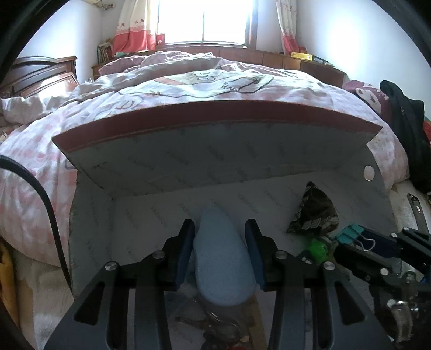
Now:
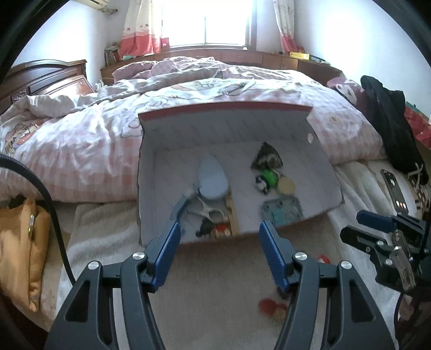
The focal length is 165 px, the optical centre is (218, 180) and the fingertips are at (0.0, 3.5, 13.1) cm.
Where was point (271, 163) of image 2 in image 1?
[326, 230]
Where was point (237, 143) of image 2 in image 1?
[260, 180]
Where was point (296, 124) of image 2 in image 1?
[352, 150]
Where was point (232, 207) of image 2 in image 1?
[256, 318]
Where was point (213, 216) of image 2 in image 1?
[223, 329]
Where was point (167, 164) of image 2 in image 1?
[132, 223]
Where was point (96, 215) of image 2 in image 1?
[53, 281]
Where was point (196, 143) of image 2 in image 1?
[185, 182]
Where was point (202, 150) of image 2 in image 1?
[198, 197]
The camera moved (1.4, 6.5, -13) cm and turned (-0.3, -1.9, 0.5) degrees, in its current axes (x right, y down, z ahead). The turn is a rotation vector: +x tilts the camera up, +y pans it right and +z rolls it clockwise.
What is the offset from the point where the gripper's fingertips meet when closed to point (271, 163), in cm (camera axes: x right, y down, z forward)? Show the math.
Same point in image 1: (326, 230)
Lens distortion: too large to triangulate
Estimated depth ~ 23.9 cm
Right of the camera ~ 7.9 cm
Down from the camera ~ -2.5 cm
Offset = (right, down, depth) - fingertips = (7.9, -2.5, 23.9) - (0.0, 3.5, 13.1) = (7.9, -6.0, 10.8) cm
Between the fingers? no
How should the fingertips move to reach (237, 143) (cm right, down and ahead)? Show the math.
Same point in image 1: (260, 180)
Lens distortion: small
Without the rotation = (260, 180) rotated by (0.3, 1.9, -0.5) degrees = (266, 179)
Shift in y = 179 - 143 = 36 px
Pixels from centre = 179 - 180 = -1 px
Depth = (focal length * move down - pixels from centre * move ahead) / shift = (165 * 6.5 - (-1) * (-13)) / 36 = (1072.5 - 13) / 36 = 1059.5 / 36 = 29.4 cm
Right of the camera ~ 3.4 cm
Down from the camera ~ -6.8 cm
Offset = (right, down, depth) - fingertips = (3.4, -6.8, 29.4) - (0.0, 3.5, 13.1) = (3.4, -10.3, 16.3) cm
Between the fingers? no
